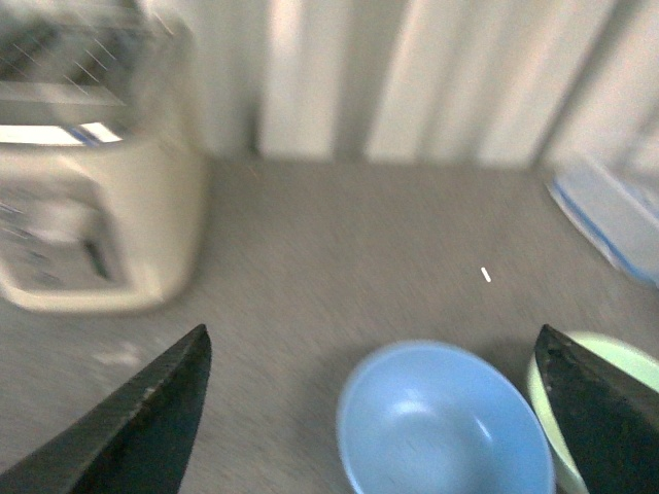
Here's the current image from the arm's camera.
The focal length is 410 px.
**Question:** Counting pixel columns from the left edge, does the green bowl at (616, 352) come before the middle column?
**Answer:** No.

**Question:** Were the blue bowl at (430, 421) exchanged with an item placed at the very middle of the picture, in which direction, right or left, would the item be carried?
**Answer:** Right.

